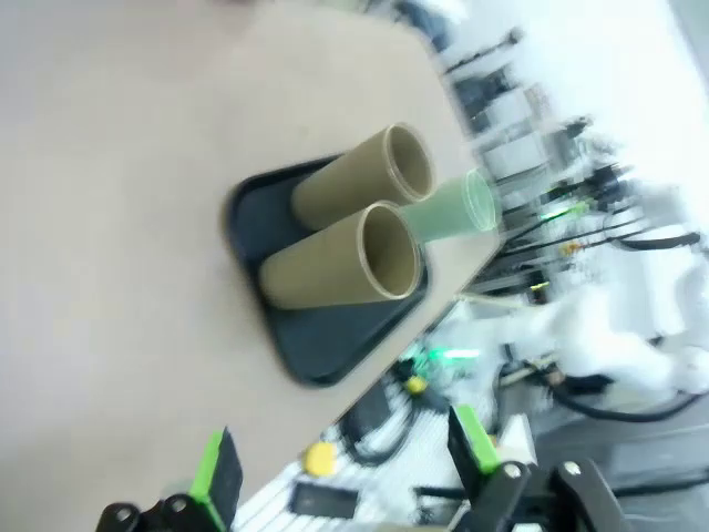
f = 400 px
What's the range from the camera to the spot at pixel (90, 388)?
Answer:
It's about 27.6 cm away.
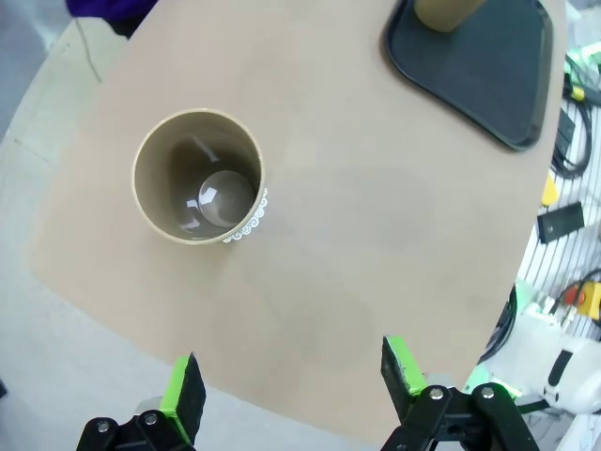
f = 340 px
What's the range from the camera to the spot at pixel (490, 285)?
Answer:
It's about 38.8 cm away.
